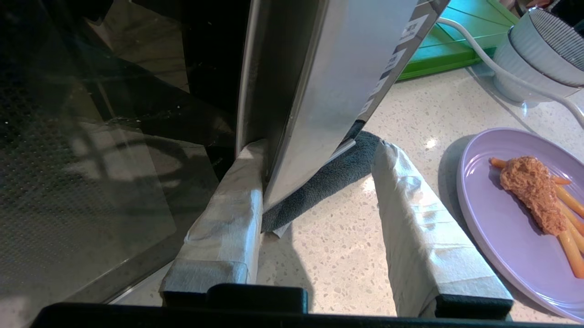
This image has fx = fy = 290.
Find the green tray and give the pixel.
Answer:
(461, 41)
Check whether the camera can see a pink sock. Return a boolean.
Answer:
false
